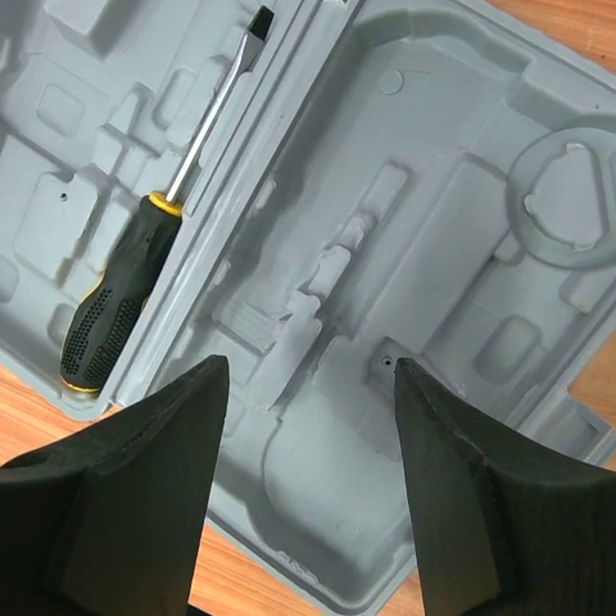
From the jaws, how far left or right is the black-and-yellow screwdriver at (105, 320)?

0.077m left

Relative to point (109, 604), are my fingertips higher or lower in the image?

higher

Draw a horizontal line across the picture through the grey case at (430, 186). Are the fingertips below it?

yes

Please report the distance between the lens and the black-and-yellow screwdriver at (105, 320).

0.184m

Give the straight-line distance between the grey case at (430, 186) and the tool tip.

0.074m

